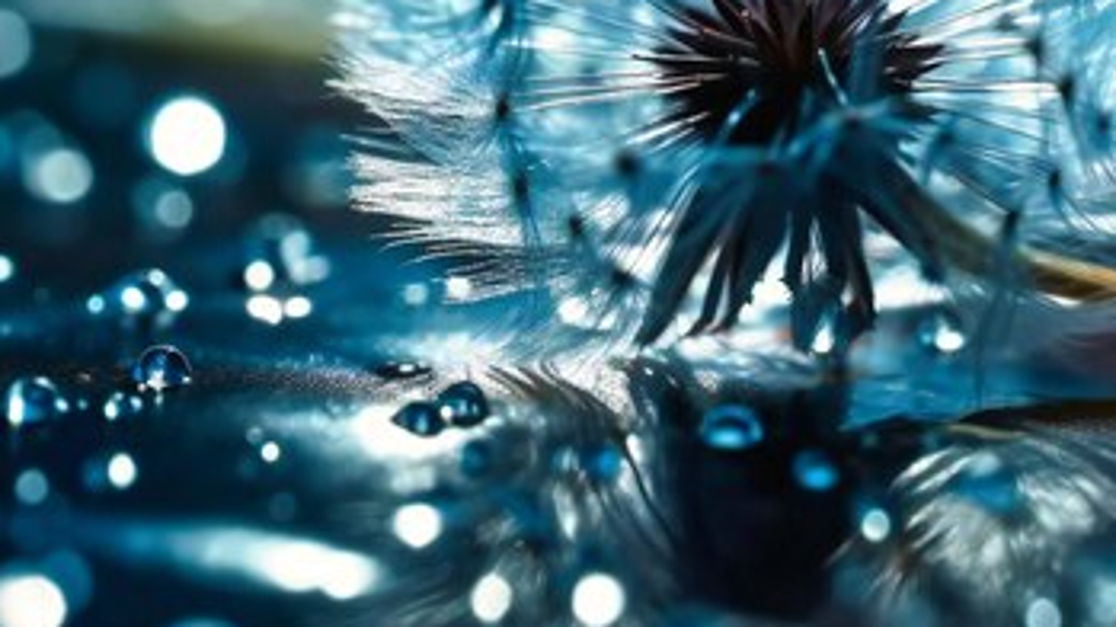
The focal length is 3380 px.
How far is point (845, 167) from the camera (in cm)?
15.7
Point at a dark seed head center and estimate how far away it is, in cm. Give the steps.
Pixel: (781, 52)
Opposite edges: (660, 71), (935, 46)
Apparent size = sqrt((935 - 660)^2 + (71 - 46)^2) = 276 px
Physical size ≈ 1.3 cm
Depth = focal length * physical size / apparent size = 3380 * 1.3 / 276 = 15.9 cm
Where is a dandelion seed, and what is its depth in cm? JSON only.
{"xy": [794, 1], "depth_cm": 16.4}
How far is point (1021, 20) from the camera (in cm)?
16.4
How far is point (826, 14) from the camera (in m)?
0.16
